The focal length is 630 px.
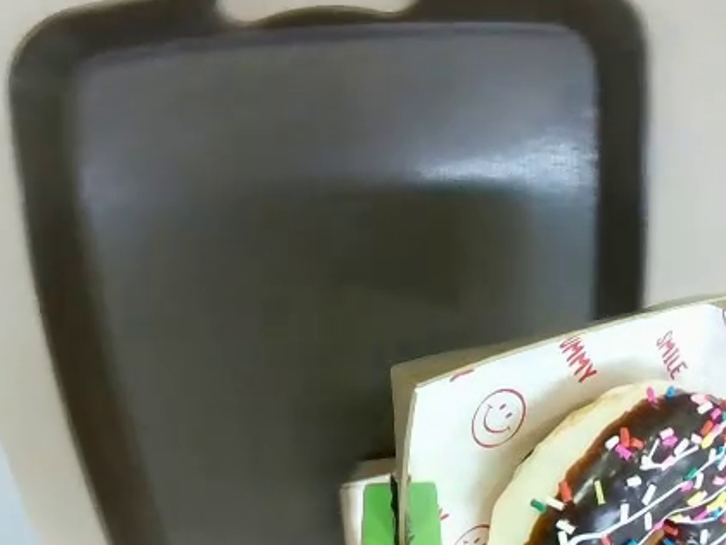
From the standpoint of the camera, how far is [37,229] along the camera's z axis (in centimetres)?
27.5

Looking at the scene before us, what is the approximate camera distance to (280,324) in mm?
293

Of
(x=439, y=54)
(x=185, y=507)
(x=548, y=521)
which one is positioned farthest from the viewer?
(x=185, y=507)

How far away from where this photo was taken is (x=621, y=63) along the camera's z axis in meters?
0.264

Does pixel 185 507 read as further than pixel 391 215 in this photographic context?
Yes

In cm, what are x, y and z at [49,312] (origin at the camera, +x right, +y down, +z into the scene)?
(-15.8, 1.7, 28.8)

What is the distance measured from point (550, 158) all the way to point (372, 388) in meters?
0.138

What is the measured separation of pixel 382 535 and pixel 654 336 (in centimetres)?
9.0

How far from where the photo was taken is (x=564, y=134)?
273 mm

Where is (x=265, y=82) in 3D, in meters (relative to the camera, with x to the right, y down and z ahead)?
(-0.044, -0.084, 0.266)

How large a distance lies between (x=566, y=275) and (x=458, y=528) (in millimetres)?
166

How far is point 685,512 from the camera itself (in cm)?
15.1

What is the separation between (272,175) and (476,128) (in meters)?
0.093

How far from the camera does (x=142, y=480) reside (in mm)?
312

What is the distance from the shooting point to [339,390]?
0.988 ft

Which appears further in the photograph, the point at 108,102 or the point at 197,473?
the point at 197,473

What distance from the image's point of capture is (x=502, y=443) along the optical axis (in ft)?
0.492
